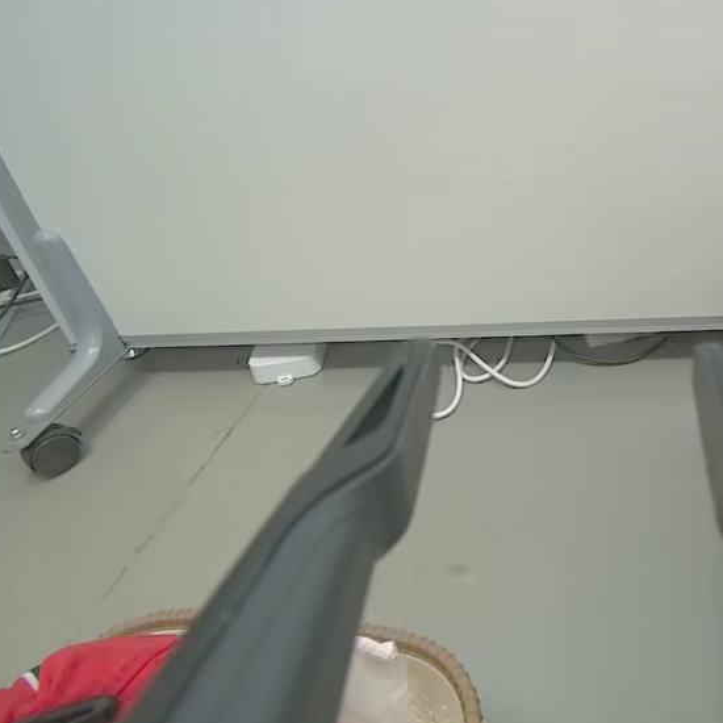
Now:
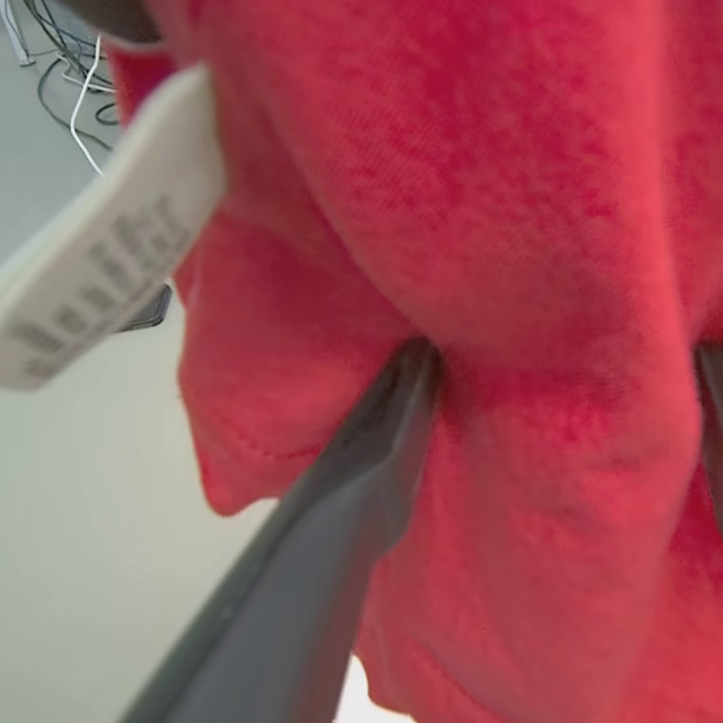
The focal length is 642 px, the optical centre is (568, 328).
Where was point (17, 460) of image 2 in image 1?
out of view
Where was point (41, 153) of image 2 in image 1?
out of view
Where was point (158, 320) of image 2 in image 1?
out of view
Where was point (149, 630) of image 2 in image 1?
out of view
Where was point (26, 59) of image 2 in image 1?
out of view
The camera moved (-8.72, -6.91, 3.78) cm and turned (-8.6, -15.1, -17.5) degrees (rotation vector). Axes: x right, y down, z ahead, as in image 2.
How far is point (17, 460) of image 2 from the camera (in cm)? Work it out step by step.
Same point in image 1: out of view, so can't triangulate
Estimated depth ≈ 68.9 cm
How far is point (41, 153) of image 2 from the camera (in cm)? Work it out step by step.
Same point in image 1: out of view, so can't triangulate
Estimated depth ≈ 121.6 cm
